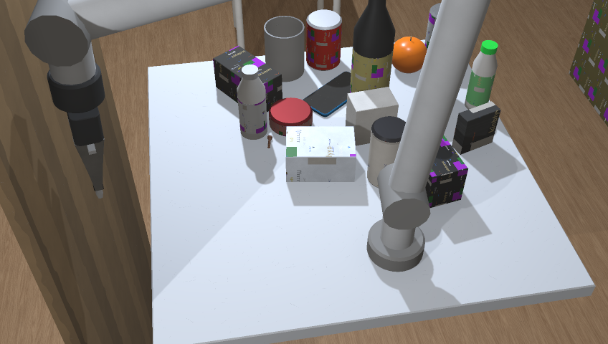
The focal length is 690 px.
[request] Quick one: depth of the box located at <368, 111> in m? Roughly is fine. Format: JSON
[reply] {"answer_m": 1.3}
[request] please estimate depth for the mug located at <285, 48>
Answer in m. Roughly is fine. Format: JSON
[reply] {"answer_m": 1.4}
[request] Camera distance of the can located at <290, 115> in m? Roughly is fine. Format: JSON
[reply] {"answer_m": 1.3}
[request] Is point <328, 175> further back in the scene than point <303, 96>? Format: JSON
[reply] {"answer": false}
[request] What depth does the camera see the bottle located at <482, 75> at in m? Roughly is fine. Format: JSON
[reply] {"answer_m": 1.3}
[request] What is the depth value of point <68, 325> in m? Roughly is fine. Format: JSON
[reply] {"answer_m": 0.9}
